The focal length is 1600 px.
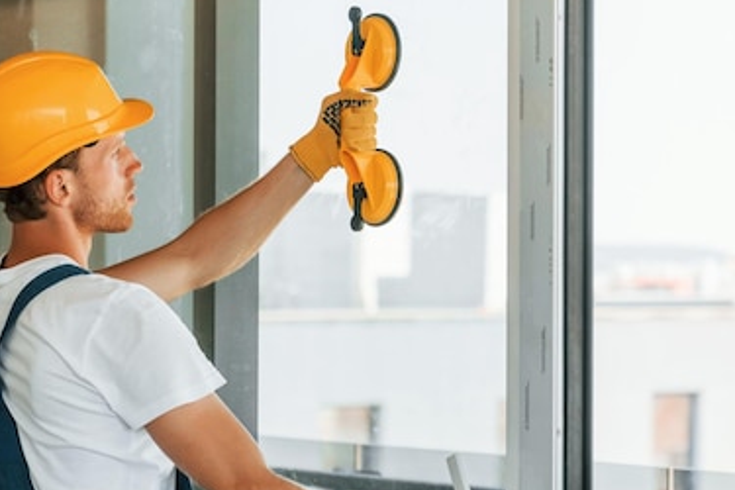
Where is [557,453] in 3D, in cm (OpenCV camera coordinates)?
(23, 26, 195)

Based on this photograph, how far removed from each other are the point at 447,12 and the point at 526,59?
0.20 metres

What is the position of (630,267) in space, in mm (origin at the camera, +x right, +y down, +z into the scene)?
(1200, 102, 7282)

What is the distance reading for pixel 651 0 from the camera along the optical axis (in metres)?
6.35

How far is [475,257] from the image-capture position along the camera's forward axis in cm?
217

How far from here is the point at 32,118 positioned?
1.96 meters

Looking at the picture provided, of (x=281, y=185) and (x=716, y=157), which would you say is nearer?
(x=281, y=185)

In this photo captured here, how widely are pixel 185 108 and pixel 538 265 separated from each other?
2.08 feet

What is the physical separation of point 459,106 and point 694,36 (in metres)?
4.12

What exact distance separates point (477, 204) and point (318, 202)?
234 millimetres

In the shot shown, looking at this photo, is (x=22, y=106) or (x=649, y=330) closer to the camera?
(x=22, y=106)

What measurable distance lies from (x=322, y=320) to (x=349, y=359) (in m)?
0.07

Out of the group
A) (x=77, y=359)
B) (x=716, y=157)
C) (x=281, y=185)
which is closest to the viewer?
(x=77, y=359)

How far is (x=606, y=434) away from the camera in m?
7.78

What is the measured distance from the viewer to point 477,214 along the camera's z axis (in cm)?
215

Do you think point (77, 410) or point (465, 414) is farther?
point (465, 414)

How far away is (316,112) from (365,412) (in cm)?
42

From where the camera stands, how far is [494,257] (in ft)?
7.05

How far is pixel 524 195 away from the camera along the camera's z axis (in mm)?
1986

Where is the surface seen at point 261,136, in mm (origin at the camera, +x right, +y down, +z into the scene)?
(-149, -153, 2279)

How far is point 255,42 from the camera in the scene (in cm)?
229

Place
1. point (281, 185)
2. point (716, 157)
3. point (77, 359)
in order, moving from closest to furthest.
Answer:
1. point (77, 359)
2. point (281, 185)
3. point (716, 157)

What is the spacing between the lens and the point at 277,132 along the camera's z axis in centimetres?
226
